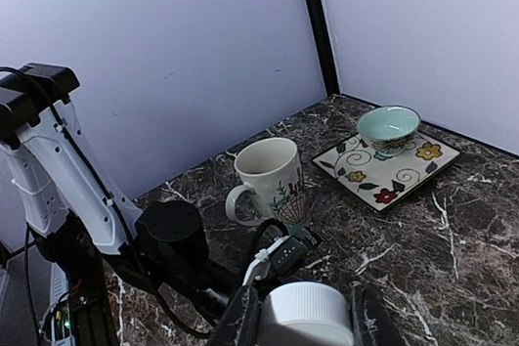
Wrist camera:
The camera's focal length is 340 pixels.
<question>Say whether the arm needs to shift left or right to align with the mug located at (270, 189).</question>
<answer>left</answer>
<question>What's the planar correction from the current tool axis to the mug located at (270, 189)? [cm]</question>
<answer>4.6 cm left, then 17.3 cm down</answer>
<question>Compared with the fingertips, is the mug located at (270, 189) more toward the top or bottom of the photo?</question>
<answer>top</answer>
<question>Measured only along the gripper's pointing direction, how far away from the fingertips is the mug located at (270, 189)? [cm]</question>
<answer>30.2 cm</answer>
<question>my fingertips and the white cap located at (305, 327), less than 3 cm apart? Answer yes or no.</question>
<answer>yes</answer>
